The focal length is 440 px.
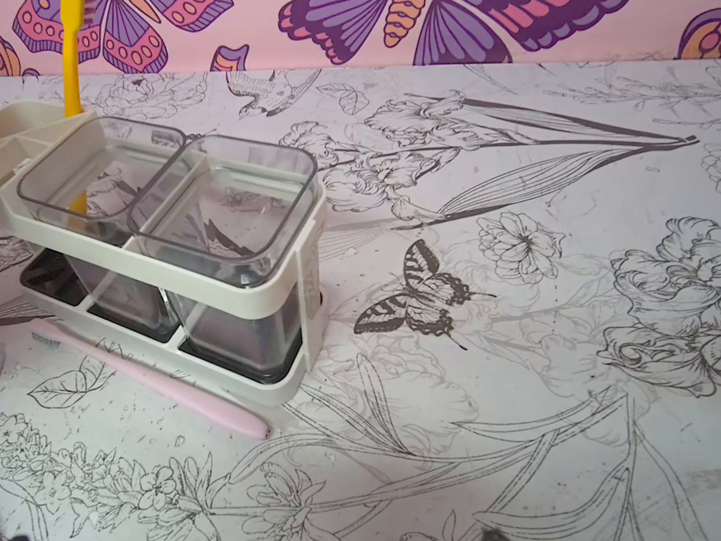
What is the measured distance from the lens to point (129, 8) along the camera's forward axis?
512 millimetres

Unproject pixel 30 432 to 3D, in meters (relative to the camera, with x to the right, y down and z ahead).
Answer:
(-0.202, 0.093, 0.229)

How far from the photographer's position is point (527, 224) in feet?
1.196

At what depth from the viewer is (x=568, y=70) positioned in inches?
19.87

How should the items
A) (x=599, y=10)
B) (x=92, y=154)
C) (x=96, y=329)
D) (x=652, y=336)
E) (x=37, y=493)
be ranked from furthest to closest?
(x=599, y=10), (x=652, y=336), (x=96, y=329), (x=92, y=154), (x=37, y=493)

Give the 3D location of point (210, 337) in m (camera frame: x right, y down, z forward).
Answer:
(-0.091, 0.038, 0.253)

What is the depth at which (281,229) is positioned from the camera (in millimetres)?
203

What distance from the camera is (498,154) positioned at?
418 millimetres

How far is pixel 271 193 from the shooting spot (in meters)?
0.229

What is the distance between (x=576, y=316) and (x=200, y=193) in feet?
0.780

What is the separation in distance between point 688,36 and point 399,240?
15.16 inches

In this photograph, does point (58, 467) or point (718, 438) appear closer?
point (58, 467)

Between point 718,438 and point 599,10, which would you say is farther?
point 599,10

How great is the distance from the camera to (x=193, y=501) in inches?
8.52

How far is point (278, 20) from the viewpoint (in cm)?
52.4

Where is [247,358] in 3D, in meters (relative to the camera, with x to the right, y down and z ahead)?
(-0.067, 0.048, 0.252)

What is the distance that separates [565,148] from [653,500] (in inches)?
10.47

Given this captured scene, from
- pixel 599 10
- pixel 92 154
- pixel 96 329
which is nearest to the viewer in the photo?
pixel 92 154

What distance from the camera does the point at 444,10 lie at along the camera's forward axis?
1.709 ft

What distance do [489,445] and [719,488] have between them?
0.098 meters

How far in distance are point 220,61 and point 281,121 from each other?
174mm

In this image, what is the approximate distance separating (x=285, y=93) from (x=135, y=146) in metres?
0.267

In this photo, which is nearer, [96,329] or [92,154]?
[92,154]
